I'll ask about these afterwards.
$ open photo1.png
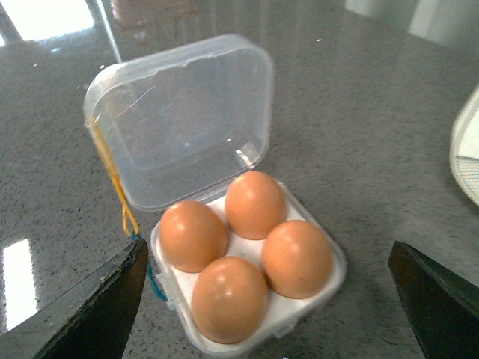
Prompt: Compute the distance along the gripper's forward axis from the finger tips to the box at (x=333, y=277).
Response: 4.8 cm

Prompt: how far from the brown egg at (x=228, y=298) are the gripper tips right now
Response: 5.9 cm

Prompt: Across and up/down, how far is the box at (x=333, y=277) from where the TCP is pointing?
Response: Right: 4.7 cm, then down: 6.5 cm

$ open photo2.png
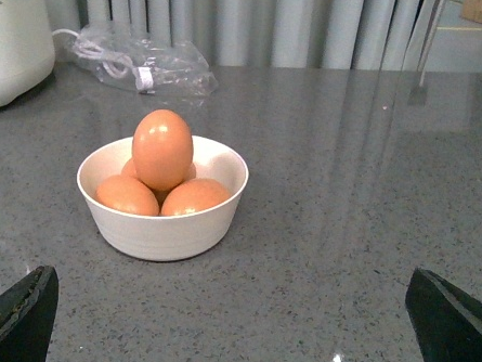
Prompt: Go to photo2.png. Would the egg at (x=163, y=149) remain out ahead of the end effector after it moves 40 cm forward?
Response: No

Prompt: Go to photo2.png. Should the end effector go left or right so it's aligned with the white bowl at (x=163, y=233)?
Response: Left

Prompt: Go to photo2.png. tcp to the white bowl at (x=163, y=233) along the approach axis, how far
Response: 14.2 cm

